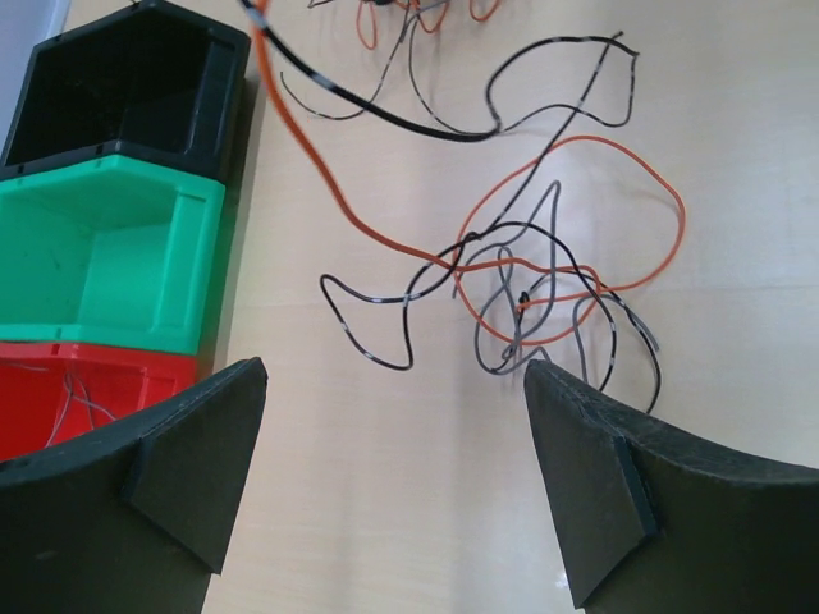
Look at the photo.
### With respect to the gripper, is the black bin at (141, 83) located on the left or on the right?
Left, I think.

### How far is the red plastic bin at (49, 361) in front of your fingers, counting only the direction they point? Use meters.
That'd be 0.092 m.

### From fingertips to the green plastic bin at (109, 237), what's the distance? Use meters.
0.381 m.

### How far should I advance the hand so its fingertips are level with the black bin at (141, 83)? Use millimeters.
About 336 mm.

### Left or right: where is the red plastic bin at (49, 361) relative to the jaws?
Confirmed: left.

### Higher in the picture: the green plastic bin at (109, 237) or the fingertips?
In the picture, the green plastic bin at (109, 237) appears higher than the fingertips.

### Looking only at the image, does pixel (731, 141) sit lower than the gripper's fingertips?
No.

